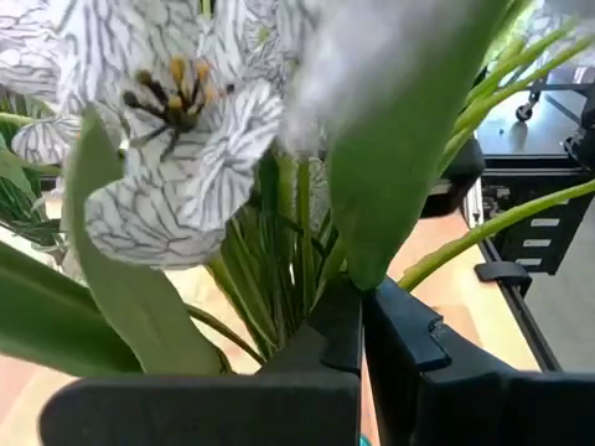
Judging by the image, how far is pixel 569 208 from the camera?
641 mm

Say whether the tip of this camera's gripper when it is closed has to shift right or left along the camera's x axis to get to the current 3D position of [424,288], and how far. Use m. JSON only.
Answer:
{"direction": "right", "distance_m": 0.131}

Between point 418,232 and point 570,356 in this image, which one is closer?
point 418,232

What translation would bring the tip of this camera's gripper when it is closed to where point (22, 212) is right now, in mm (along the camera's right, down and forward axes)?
(-236, -29, 224)

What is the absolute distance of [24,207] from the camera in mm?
329

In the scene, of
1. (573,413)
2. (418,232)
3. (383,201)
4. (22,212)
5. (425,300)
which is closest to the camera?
(573,413)

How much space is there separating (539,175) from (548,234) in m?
0.12

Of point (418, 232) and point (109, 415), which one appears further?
point (418, 232)

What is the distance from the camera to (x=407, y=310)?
7.9 cm

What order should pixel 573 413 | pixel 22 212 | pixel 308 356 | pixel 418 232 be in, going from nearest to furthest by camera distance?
pixel 573 413, pixel 308 356, pixel 22 212, pixel 418 232

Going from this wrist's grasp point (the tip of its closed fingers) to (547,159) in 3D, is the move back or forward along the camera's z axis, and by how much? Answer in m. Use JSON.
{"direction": "forward", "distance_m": 0.550}

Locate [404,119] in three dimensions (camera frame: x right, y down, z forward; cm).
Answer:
(2.0, -2.0, 7.5)

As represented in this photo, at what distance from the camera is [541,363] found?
36.8 cm

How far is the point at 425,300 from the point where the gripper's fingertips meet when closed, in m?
0.36

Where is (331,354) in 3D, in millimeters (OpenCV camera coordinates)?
(5, 21, 63)

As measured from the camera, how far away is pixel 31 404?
0.36 m

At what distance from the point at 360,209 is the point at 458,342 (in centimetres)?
3.4

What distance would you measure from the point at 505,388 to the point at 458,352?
26 millimetres

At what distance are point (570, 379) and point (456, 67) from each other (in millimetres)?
55

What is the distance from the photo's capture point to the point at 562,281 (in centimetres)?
163.6

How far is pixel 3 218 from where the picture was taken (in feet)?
1.08

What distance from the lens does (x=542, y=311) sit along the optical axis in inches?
59.60

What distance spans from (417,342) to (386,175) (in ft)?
0.11

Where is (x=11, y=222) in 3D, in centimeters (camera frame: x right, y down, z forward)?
(-22.9, 0.0, 33.4)

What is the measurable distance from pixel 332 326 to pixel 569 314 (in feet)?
5.92

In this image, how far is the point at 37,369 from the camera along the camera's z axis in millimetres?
390

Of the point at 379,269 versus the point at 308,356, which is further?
the point at 379,269
